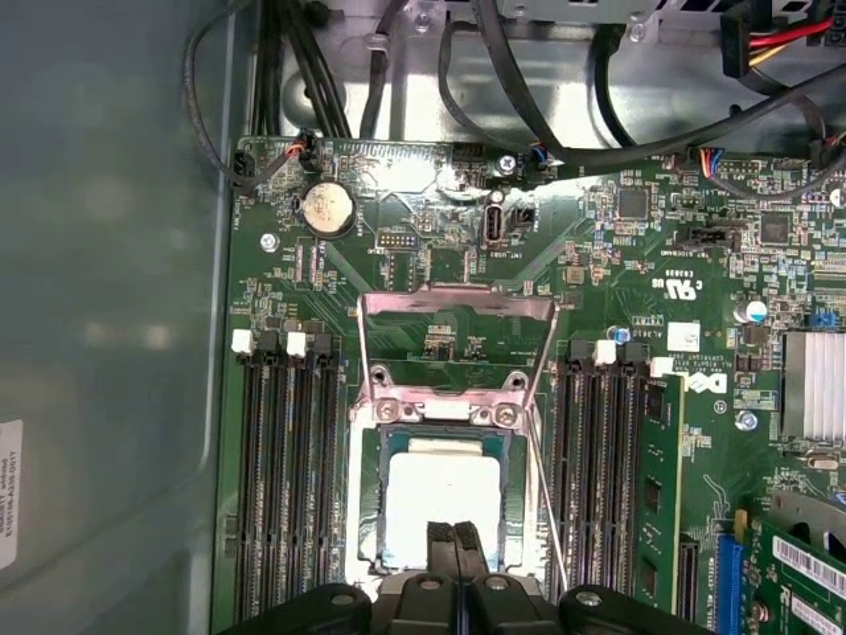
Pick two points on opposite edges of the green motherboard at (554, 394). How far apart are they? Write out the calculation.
Actual size: about 22.5 cm
Opposite edges: (223, 383), (783, 403)
Size in pixels = sqrt((783 - 223)^2 + (403 - 383)^2) = 560 px
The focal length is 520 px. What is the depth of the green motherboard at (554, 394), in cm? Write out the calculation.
Distance = focal length * actual size / size in pixels = 520 * 22.5 / 560 = 20.9 cm
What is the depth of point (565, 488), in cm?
20.6
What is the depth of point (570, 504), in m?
0.206
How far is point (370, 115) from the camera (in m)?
0.227
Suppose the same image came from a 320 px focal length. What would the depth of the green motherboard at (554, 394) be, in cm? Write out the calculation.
Distance = focal length * actual size / size in pixels = 320 * 22.5 / 560 = 12.9 cm
